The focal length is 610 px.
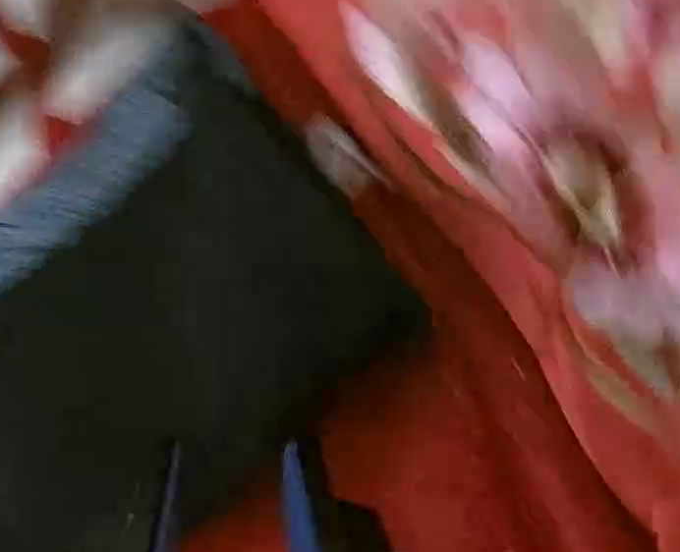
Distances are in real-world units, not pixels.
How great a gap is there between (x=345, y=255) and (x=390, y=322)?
0.025 meters

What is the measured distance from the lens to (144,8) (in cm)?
27.1

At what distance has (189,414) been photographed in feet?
0.611

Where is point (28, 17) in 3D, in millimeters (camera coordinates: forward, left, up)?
(236, 138, 123)

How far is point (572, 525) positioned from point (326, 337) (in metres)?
0.096

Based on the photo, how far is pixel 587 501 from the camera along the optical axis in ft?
0.519

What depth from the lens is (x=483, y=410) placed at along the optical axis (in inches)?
6.97

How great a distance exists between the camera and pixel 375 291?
189 millimetres

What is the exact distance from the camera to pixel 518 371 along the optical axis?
0.577 ft

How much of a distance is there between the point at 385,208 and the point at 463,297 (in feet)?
0.131

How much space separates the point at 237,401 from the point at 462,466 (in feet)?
0.240

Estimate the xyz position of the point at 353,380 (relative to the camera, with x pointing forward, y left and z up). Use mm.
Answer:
(191, -5, -33)

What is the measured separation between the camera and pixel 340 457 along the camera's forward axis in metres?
0.184

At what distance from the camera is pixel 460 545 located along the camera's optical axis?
6.53 inches
